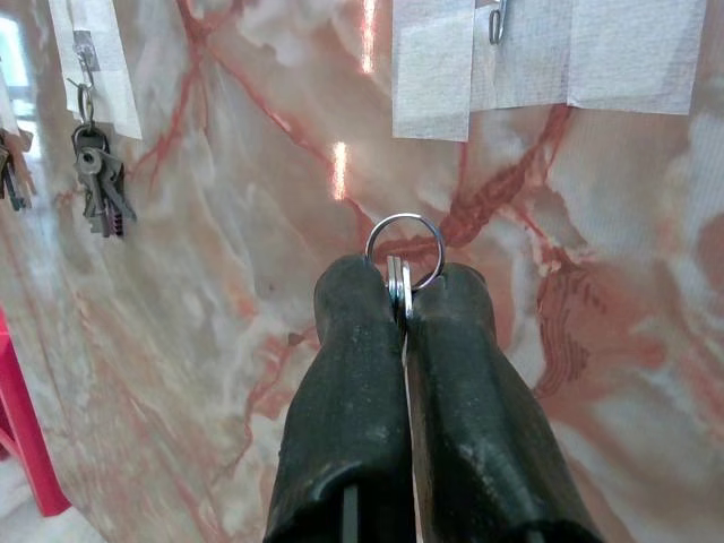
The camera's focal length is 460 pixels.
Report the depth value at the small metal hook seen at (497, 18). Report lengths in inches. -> 6.0
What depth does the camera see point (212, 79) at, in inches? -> 9.4
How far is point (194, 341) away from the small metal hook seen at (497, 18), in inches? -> 11.1
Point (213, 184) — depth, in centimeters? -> 26.5
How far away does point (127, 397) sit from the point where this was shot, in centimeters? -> 44.0
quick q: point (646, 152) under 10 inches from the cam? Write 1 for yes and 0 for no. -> 1
